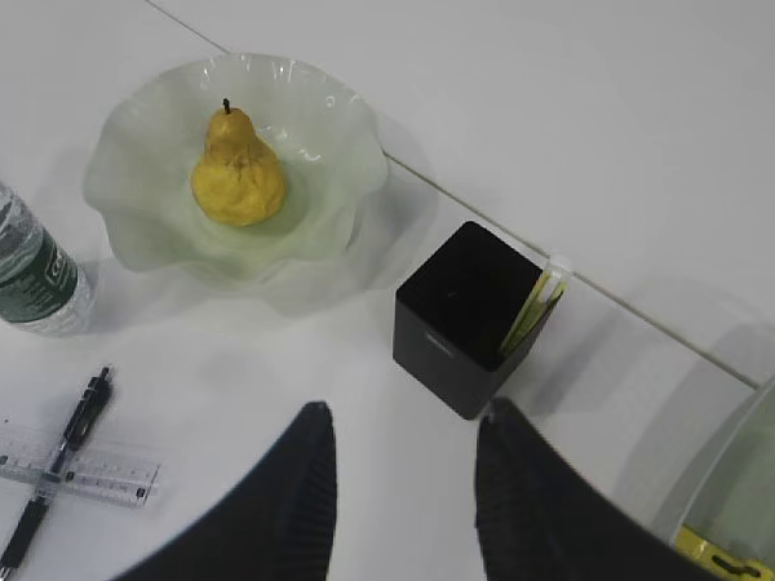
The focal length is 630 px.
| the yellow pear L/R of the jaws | left |
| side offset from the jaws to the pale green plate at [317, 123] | left by 64 mm |
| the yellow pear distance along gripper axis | 352 mm |
